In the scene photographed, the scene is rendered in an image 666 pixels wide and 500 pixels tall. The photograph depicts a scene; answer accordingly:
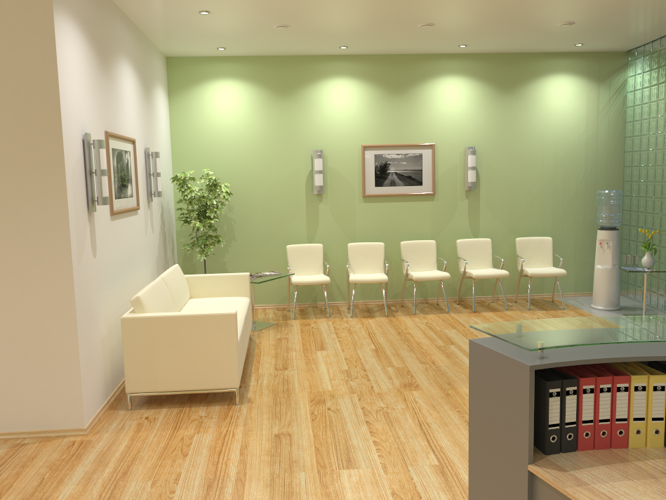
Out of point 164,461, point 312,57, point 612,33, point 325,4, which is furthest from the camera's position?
point 312,57

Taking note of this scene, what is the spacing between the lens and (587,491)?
2.04m

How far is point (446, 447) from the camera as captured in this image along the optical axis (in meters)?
4.02

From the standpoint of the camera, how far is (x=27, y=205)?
4.15 metres

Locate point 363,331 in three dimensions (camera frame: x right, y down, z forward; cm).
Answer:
(34, 93, 709)

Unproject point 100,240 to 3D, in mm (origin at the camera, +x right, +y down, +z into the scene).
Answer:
(-1830, -75, 4883)

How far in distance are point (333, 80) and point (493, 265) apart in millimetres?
3349

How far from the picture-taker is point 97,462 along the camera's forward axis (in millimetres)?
3912

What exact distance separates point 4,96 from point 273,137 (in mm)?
4435

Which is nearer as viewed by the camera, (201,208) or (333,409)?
(333,409)

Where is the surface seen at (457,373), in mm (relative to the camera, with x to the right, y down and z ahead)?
(1110, 1095, 5535)

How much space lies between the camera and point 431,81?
8.34 metres

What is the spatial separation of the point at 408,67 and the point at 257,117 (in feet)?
6.89

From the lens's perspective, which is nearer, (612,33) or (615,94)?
(612,33)

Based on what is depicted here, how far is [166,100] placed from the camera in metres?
7.96

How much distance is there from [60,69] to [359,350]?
3770mm

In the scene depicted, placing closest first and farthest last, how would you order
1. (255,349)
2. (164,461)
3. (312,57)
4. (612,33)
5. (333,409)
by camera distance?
(164,461) < (333,409) < (255,349) < (612,33) < (312,57)

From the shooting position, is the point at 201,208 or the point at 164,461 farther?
the point at 201,208

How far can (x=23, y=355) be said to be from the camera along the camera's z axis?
4257 millimetres

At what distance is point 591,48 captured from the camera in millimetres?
8216

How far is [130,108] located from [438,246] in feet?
14.7

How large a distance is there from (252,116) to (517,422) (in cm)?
662

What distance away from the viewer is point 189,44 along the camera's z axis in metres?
7.35
